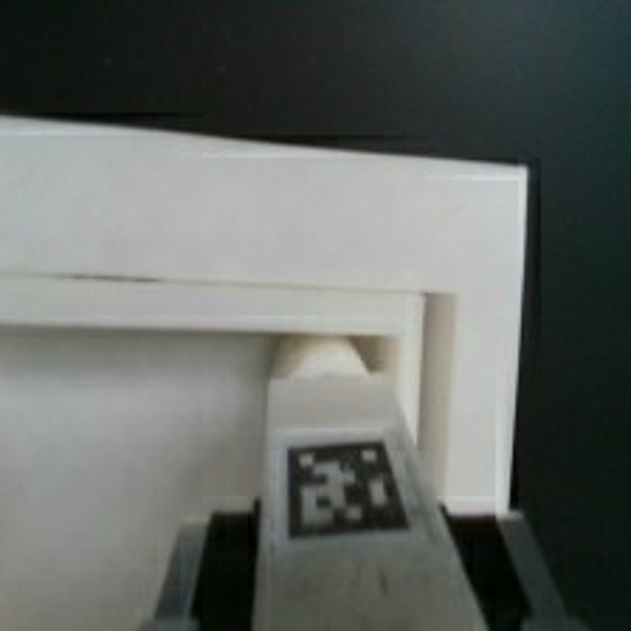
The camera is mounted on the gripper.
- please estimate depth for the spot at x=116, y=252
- about 10.5 cm
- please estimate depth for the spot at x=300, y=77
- about 13.5 cm
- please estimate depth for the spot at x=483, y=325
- about 12.2 cm
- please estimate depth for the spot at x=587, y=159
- about 15.3 cm
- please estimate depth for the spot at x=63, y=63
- about 12.5 cm
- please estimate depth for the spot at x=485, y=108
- about 14.6 cm
